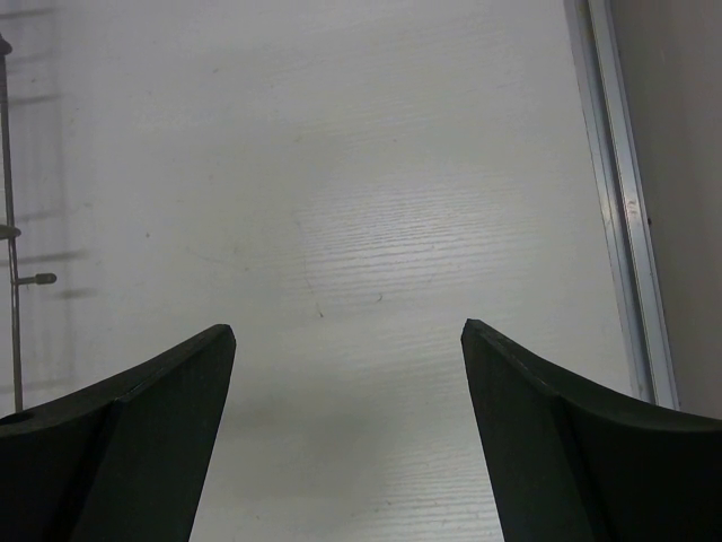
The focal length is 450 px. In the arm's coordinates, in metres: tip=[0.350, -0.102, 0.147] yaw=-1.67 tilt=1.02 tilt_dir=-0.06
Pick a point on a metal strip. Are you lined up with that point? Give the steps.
Metal strip: at (590, 17)
Going straight down, the gripper lands at: (369, 335)
Error right in the image ≈ 0.155 m
Error up in the image ≈ 0.212 m
Image right, in the arm's axes = (cos(yaw), sin(yaw)) = (cos(-1.67), sin(-1.67)) = (-0.099, -0.995)
Image up, in the arm's axes = (-sin(yaw), cos(yaw)) = (0.995, -0.099)
Move = error right × image right + error up × image up = 0.155 × (-0.099, -0.995) + 0.212 × (0.995, -0.099) = (0.196, -0.175) m
New position = tip + move = (0.350, -0.102) + (0.196, -0.175) = (0.546, -0.277) m
Length of the move = √(0.196² + (-0.175)²) = 0.263 m
Lined up (within 0.02 m)? 0.263 ≥ 0.02, so no
